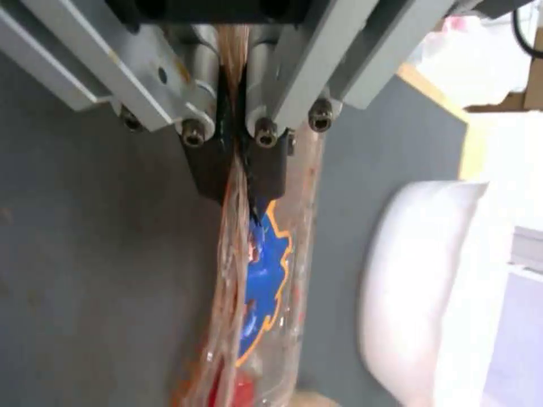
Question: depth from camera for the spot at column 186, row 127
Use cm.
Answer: Approximately 9.1 centimetres.

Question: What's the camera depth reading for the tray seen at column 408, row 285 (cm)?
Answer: Estimated at 24.1 centimetres.

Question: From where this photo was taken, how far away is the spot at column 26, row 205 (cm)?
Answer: Roughly 11.1 centimetres from the viewpoint.

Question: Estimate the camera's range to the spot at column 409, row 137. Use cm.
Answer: Its depth is about 31.6 centimetres.

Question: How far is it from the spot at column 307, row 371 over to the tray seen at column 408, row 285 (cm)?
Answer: About 10.6 centimetres apart.

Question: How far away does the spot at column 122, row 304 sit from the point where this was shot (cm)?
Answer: Estimated at 14.0 centimetres.

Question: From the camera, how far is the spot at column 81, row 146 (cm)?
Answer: Close to 12.0 centimetres.

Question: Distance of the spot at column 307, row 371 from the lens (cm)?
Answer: It's about 24.5 centimetres away.

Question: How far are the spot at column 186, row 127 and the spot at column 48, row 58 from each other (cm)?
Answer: Looks like 3.7 centimetres.

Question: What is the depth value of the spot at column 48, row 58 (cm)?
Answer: Looks like 6.3 centimetres.

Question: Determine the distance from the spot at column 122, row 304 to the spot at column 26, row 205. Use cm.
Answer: Just about 5.4 centimetres.

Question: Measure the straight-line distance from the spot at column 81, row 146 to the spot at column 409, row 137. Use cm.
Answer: 31.4 centimetres

